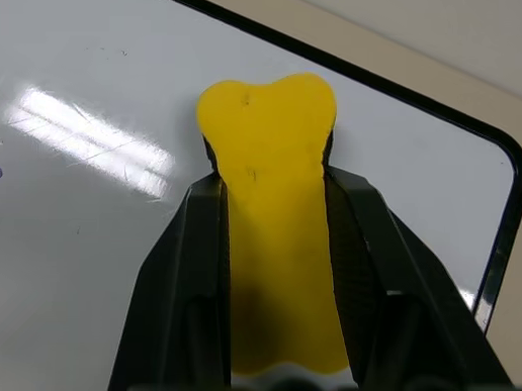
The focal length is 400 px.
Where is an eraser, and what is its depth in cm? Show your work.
Pixel: (270, 210)
Edges: (264, 84), (289, 361)
Span in pixels = √((289 - 264)² + (361 - 84)²) = 278 px
Actual span ≈ 6.8 cm
Distance = focal length × actual span / span in pixels = 400 × 6.8 / 278 = 9.8 cm
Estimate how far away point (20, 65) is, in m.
0.128
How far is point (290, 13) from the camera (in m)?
0.133
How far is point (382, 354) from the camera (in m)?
0.066
